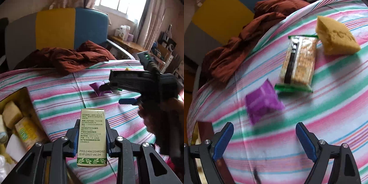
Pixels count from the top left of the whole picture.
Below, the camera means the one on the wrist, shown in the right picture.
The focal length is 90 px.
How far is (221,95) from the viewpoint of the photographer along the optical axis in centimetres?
23.5

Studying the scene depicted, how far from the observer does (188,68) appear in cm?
87.9

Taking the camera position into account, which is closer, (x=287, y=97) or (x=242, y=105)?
(x=287, y=97)

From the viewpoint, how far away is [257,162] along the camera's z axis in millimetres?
131

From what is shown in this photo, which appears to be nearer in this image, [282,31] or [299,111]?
[299,111]

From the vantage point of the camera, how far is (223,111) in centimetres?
21.2

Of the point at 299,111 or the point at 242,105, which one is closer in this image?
the point at 299,111

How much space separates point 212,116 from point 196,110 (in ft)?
0.888

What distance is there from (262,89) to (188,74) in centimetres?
154.2

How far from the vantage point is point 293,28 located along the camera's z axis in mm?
176

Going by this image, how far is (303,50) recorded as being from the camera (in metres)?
0.131

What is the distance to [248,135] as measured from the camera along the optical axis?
0.514 ft

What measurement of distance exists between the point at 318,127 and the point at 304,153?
0.143 feet

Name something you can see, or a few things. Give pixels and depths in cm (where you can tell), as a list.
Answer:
- purple sachet (262, 102): 13.0 cm
- yellow sponge (337, 35)
- green-edged snack bar (298, 63): 13.0 cm

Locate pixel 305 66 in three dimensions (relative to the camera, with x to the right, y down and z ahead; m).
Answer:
(0.044, -0.038, 0.126)

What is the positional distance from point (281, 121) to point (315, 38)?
15.4cm

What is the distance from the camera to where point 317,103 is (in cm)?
12.3

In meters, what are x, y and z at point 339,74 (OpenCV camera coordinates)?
(0.102, -0.028, 0.116)
